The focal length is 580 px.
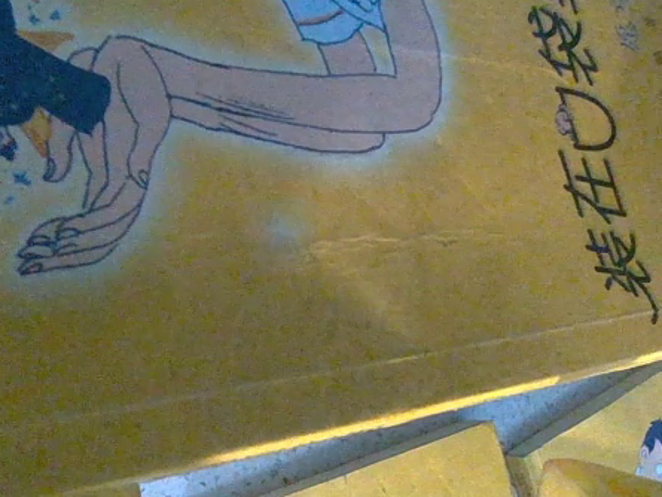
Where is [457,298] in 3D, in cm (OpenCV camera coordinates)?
(1.9, 0.8, 8.9)

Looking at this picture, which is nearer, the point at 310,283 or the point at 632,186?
the point at 310,283

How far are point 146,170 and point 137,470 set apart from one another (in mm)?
35

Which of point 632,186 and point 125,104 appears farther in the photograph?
point 632,186

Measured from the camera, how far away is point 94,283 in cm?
6.5

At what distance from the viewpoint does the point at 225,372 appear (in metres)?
0.070

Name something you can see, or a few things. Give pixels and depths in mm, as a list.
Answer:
- yellow paperback (299,216): 79 mm

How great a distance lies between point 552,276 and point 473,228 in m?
0.018

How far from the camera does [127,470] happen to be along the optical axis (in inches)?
2.47

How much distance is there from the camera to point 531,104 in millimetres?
106

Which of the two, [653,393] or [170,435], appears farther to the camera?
[653,393]

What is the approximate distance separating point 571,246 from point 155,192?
7.2 centimetres

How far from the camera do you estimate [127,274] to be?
0.220 feet

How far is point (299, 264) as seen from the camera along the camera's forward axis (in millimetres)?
78

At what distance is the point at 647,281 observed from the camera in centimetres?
11.0

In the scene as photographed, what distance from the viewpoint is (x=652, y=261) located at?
11.2 centimetres

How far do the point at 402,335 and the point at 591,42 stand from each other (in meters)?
0.077

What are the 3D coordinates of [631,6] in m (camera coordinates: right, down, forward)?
(0.065, -0.052, 0.126)
